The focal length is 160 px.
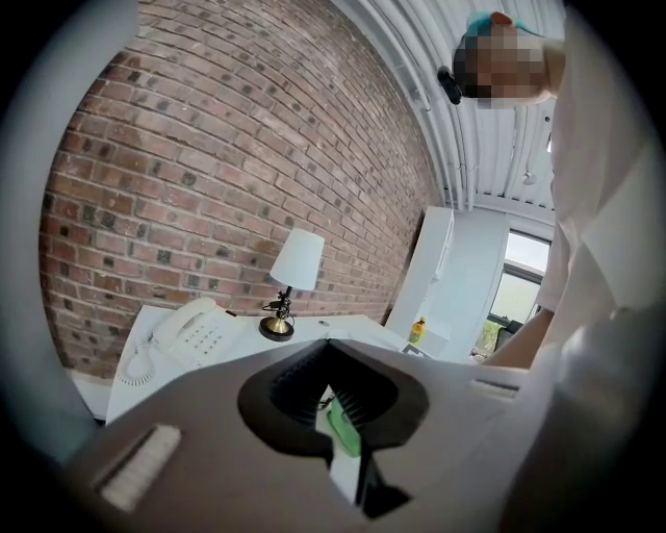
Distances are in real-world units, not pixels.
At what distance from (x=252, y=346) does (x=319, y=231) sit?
0.52 m

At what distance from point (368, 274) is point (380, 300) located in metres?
0.44

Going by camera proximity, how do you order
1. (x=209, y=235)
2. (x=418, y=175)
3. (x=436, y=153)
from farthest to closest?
(x=436, y=153)
(x=418, y=175)
(x=209, y=235)

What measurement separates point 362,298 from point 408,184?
3.375 feet

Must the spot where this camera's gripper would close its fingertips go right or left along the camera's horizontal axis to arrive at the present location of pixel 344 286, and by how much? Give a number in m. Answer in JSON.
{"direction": "right", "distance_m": 0.080}

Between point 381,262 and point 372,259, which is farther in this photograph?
point 381,262

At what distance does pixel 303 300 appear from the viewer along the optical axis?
753mm

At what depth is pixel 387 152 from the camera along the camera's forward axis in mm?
876

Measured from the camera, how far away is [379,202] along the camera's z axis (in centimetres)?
95.0

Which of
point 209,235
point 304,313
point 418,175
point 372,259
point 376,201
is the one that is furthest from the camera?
point 418,175

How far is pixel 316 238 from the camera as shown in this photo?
19.40 inches

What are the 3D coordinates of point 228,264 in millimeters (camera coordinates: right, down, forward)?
(-344, 4, 475)

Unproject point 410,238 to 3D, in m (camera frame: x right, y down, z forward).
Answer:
(0.820, -0.256, 1.496)

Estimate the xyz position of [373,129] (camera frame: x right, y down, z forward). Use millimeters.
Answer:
(247, -780, 730)

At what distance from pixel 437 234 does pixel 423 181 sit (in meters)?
0.58

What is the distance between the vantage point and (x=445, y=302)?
215.9 cm

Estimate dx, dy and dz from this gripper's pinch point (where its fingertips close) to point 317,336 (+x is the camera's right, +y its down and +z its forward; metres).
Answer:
(-0.061, 0.251, 0.507)

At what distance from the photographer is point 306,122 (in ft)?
1.60

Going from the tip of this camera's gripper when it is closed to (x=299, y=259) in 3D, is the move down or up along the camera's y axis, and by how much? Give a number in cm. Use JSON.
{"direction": "up", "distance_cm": 6.6}

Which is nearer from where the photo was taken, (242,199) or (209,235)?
(209,235)

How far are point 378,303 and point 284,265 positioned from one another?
115.5cm

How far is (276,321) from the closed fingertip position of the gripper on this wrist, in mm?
487

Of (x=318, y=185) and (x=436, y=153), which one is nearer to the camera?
(x=318, y=185)

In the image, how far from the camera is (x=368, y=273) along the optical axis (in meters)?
1.11

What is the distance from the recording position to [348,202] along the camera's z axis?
76.7cm

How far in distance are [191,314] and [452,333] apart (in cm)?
301.8

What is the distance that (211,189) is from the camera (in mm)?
377
